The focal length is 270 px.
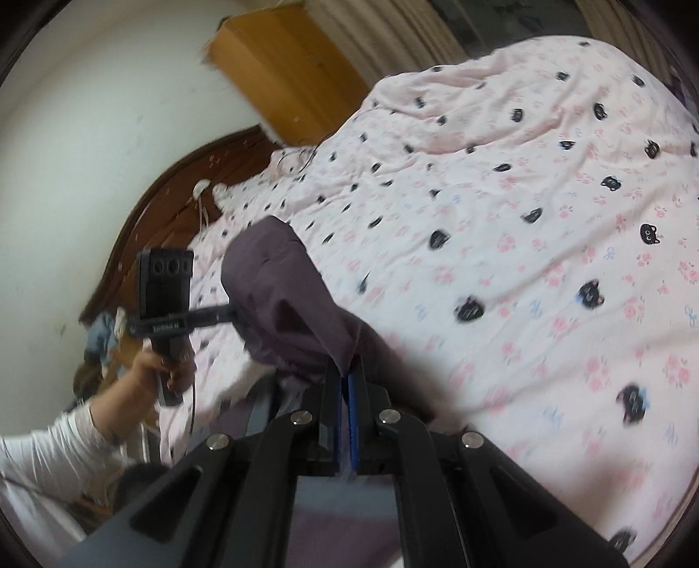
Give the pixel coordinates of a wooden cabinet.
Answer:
(284,65)

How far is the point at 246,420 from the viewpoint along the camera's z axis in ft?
0.958

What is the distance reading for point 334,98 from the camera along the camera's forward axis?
4.746ft

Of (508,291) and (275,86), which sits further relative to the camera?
(275,86)

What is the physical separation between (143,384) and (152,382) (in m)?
0.015

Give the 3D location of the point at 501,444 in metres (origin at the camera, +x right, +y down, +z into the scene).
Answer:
(0.118, 0.112, 0.149)

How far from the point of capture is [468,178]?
37.2cm

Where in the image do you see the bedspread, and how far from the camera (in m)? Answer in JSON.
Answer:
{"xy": [524, 219], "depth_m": 0.262}

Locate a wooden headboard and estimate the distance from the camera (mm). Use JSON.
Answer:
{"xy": [174, 192], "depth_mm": 1296}

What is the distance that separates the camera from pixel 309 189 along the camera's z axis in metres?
0.802

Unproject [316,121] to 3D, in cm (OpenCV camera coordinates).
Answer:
(-16.4, -107.1, 141.1)

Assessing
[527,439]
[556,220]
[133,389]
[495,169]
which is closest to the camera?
[527,439]

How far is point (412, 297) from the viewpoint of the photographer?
0.302m

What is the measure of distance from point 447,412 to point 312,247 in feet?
1.534

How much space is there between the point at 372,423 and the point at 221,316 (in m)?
0.221

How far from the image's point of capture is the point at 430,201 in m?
0.402

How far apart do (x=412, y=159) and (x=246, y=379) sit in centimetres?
58.0

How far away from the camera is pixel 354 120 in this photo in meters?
0.732

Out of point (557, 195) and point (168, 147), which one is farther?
point (168, 147)

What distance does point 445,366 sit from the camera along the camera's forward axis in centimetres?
22.7
